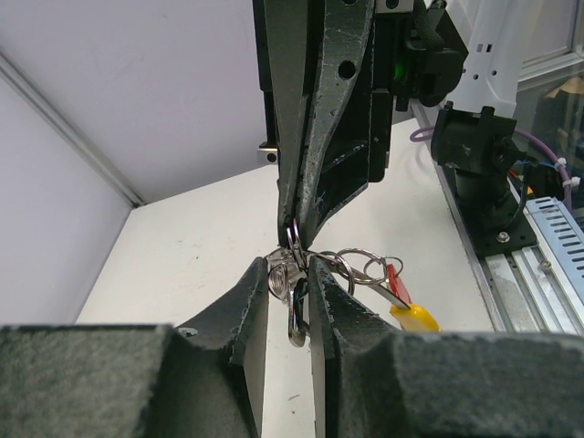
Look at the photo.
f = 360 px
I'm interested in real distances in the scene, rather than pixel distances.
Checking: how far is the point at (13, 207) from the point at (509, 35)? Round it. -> 82 centimetres
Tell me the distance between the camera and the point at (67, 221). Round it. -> 76 centimetres
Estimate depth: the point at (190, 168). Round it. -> 87 centimetres
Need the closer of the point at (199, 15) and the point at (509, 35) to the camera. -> The point at (509, 35)
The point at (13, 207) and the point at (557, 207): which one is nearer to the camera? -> The point at (557, 207)
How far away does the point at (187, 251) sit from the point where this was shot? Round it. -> 69 centimetres
